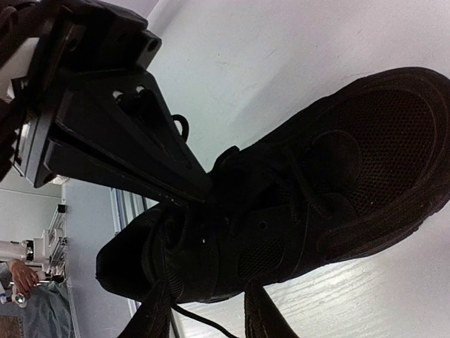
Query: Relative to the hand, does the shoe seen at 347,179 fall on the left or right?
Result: right
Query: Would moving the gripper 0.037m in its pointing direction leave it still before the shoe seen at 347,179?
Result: no
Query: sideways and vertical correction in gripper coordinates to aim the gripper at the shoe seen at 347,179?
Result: 0.059m right; 0.036m up
